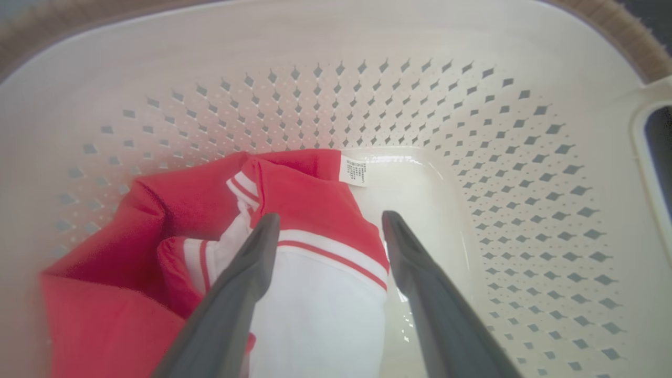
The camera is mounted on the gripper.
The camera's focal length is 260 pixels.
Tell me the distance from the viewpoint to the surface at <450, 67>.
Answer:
roughly 0.140 metres
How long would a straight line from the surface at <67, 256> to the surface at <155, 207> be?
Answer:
roughly 0.047 metres
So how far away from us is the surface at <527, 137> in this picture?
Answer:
roughly 0.148 metres
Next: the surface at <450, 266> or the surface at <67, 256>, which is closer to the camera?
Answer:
the surface at <67, 256>
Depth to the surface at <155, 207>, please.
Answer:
roughly 0.157 metres
